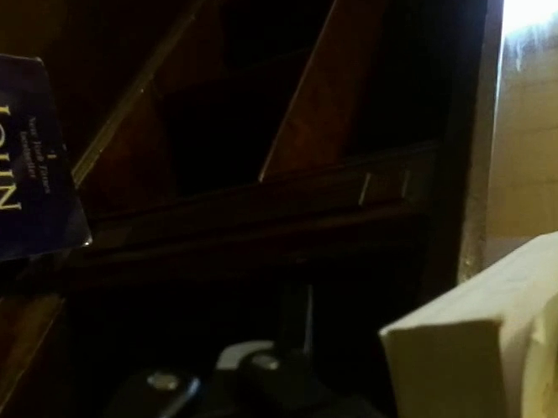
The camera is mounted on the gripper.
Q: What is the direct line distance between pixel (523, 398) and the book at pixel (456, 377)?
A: 0.017 m
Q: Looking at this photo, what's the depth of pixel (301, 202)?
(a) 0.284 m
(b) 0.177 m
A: (a)
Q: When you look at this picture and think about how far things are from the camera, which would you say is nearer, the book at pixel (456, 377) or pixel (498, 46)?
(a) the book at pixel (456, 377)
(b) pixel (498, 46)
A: (a)
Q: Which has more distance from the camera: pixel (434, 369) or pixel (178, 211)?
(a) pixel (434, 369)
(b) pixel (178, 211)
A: (b)
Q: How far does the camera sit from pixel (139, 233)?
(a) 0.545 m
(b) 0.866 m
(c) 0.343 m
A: (c)
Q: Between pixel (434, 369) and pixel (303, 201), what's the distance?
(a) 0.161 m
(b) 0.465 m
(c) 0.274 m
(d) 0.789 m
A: (a)
